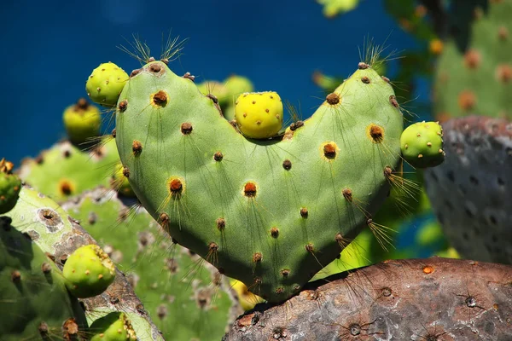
the unripe cactus fruit near (88, 271) camera distance (centimeters): 96
front-most of the spot at (174, 278), the spot at (326, 143): spot at (326, 143)
the spot at (362, 92) depth from viewpoint (centimeters): 107
the spot at (305, 280) depth (centimeters): 108
